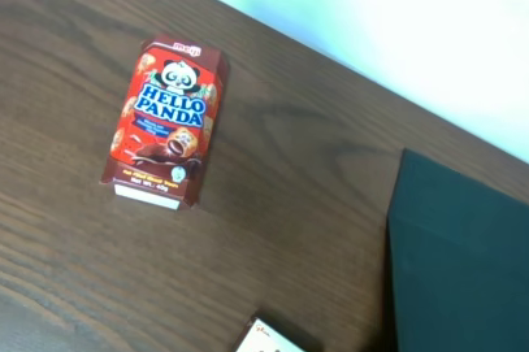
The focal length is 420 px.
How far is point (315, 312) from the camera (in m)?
0.390
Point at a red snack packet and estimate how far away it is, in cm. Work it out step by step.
Location: (156, 161)
Edge pixels: (122, 109), (210, 133)
Size in the image = sqrt((210 - 122)^2 + (133 - 109)^2) = 91 px
Actual size: about 7.6 cm
Depth = focal length * actual size / size in the image = 420 * 7.6 / 91 = 35.1 cm
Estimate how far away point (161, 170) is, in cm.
34.3
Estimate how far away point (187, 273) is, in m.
0.373
